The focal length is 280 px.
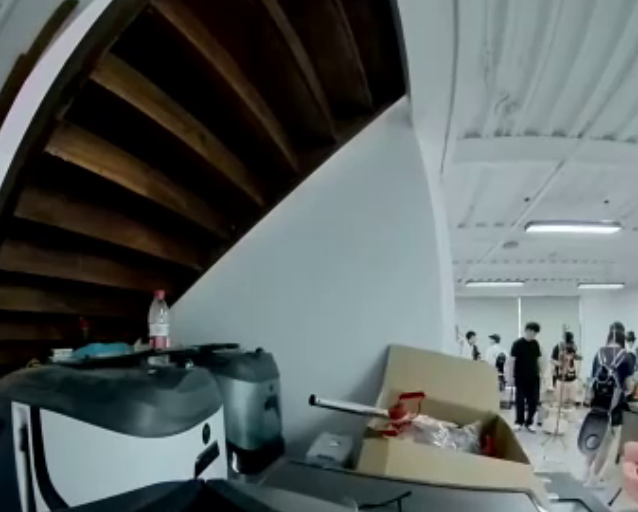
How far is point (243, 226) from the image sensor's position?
174.4 centimetres

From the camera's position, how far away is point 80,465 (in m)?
0.30

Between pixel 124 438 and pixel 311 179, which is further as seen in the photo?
pixel 311 179

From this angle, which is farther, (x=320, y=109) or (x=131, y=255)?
(x=320, y=109)

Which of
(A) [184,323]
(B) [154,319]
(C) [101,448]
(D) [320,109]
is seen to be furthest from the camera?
(A) [184,323]

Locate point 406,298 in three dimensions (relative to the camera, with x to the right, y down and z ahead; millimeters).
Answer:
(465, 210, 1577)

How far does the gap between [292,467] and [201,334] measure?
4.309ft

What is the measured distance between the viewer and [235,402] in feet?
3.25

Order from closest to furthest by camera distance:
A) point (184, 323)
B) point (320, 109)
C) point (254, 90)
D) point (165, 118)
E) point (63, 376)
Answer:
point (63, 376), point (165, 118), point (254, 90), point (320, 109), point (184, 323)

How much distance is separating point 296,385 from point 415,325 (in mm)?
728

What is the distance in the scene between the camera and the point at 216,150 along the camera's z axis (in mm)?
1267

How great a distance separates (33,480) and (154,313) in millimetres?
561

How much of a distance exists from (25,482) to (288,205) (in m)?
1.74

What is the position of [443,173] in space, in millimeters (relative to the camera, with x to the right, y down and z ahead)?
(986, -656, 2389)

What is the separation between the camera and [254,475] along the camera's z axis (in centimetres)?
95.9

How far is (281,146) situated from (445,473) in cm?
148.4

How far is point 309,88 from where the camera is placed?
1325 millimetres

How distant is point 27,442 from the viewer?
287mm

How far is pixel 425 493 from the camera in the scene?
47.6 centimetres

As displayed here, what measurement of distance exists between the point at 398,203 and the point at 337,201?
32.9 centimetres

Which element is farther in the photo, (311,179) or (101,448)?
(311,179)

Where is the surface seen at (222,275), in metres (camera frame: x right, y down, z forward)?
(-0.596, 0.110, 1.738)

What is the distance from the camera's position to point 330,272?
5.413 ft
